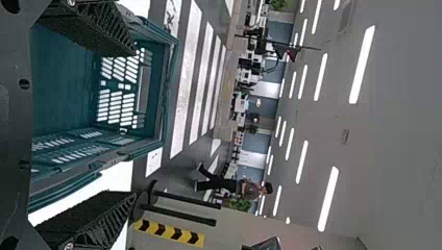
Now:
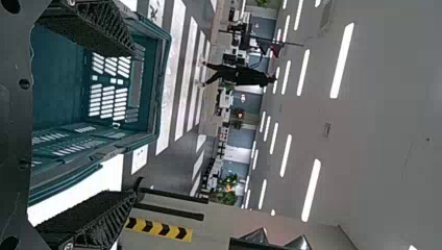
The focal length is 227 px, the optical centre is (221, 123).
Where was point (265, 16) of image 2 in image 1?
[282, 20]
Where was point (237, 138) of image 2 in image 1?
[252, 142]
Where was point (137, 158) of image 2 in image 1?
[151, 161]
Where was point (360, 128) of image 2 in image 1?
[381, 135]
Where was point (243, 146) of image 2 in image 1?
[258, 151]
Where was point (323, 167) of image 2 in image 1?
[341, 174]
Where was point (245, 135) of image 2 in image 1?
[260, 140]
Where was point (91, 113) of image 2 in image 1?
[99, 118]
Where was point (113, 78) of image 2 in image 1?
[120, 83]
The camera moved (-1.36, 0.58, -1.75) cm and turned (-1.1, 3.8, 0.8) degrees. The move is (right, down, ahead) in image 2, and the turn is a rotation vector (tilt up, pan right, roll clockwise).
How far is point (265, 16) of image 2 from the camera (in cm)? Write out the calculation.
Same point in image 1: (282, 20)
Lens distortion: small
Without the rotation = (282, 20) rotated by (1.1, -3.8, -0.8) degrees = (265, 16)
Disparity in x = 265 - 265 = 0 px, too small to triangulate
Estimated depth ≈ 1243.0 cm
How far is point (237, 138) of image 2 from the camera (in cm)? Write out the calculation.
Same point in image 1: (252, 142)
Lens distortion: small
Without the rotation = (252, 142) rotated by (1.1, -3.8, -0.8) degrees = (237, 137)
Disparity in y = 137 - 138 = -1 px, too small to triangulate
Estimated depth ≈ 1245.5 cm
